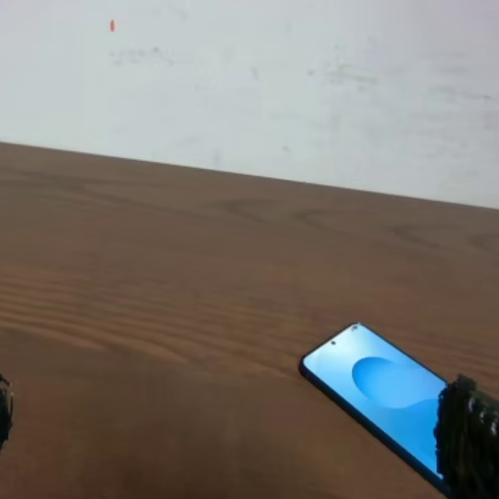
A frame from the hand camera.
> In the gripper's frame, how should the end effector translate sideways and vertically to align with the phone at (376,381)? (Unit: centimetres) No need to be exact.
To line the gripper up with the phone at (376,381) in its own frame, it should move 11cm right and 15cm down.
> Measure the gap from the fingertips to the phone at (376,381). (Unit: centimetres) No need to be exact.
The phone at (376,381) sits 25cm from the gripper's fingertips.
